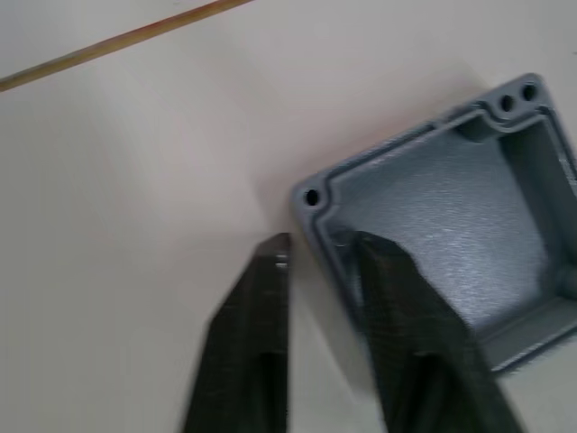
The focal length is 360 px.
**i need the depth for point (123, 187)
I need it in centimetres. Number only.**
10.1

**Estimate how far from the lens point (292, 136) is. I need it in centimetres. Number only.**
10.1

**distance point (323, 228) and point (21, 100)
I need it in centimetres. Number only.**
9.1

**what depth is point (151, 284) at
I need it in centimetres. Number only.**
10.1

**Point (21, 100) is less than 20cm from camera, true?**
yes

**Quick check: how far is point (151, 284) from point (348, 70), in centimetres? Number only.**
8.4

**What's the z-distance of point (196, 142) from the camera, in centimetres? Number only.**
10.1

